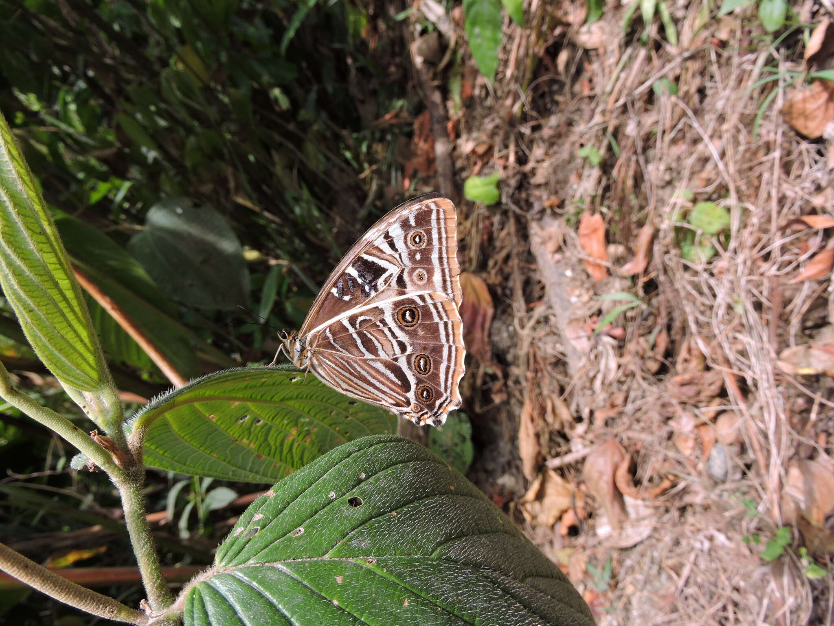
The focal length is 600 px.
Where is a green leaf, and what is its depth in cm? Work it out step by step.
Pixel: (253, 425)
Edge pixels: (136, 432), (391, 415)
Size in the image = √((391 - 136)² + (432 - 415)²) = 256 px
Physical size ≈ 12.5 cm
Depth = focal length × physical size / size in the image = 600 × 12.5 / 256 = 29.3 cm
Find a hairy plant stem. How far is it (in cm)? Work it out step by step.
Pixel: (143, 539)
Edge pixels: (130, 469), (160, 611)
Size in the image = √((160 - 130)² + (611 - 469)²) = 145 px
Physical size ≈ 5.3 cm
Depth = focal length × physical size / size in the image = 600 × 5.3 / 145 = 21.9 cm
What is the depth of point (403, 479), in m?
0.227
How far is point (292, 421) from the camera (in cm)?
30.7
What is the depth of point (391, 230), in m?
0.362
